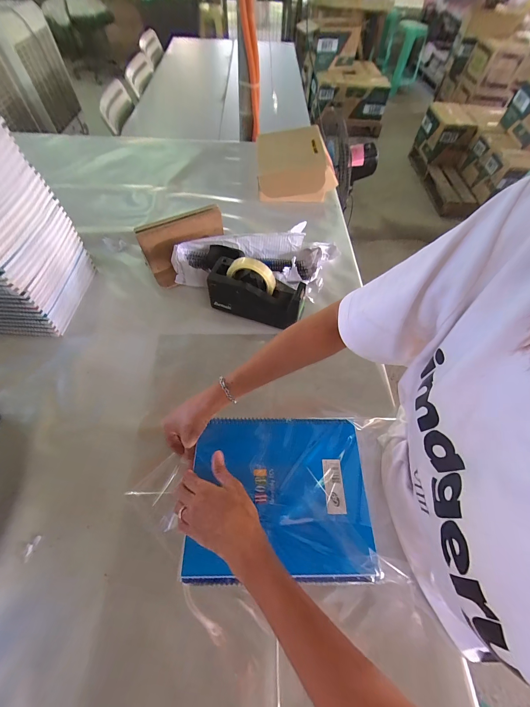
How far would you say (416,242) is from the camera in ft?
5.991

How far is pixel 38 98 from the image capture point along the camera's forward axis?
4.282ft

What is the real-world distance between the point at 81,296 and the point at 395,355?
627 mm

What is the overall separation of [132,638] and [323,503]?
291 millimetres

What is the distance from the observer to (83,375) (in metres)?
0.525

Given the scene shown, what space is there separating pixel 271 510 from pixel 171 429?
18.9cm

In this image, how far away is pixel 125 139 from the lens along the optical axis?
943 mm

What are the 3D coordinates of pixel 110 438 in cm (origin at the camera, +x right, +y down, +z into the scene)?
(-26.6, 14.6, 47.9)

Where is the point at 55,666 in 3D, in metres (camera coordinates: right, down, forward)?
(-0.250, 0.375, 0.334)

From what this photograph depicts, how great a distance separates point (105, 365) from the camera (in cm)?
53.8

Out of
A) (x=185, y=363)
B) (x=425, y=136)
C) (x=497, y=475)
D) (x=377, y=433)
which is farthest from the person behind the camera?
(x=425, y=136)

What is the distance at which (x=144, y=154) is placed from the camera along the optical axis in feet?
3.070

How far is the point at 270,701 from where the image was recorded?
1.068 feet

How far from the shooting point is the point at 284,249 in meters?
0.677

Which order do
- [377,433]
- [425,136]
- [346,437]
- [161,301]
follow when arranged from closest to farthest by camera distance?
[346,437]
[377,433]
[161,301]
[425,136]

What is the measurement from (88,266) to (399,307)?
654 millimetres

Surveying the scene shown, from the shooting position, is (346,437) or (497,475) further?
(346,437)

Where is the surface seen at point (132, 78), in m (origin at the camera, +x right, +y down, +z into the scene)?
(-0.621, -1.290, 1.306)

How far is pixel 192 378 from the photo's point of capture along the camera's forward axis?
52.8 cm

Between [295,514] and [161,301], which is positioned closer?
[295,514]

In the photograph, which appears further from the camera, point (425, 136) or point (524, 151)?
point (425, 136)

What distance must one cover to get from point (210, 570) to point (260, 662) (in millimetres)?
125

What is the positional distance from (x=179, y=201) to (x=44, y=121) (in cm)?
122.3
